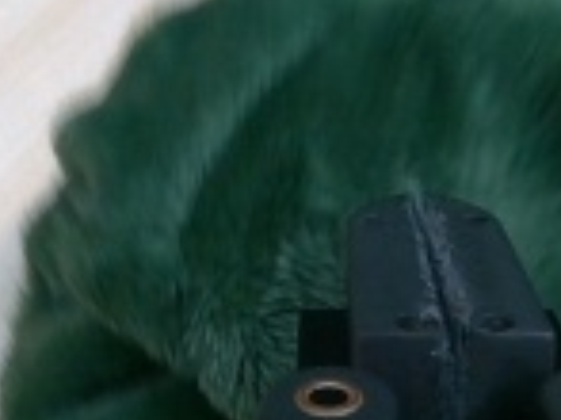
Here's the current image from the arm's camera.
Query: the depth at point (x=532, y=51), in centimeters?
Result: 12.4
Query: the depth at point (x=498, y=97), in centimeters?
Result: 12.2
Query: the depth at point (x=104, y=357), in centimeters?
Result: 12.9
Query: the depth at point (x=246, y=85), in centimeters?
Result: 13.2
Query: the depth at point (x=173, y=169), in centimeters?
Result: 11.9
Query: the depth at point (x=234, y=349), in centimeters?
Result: 10.5
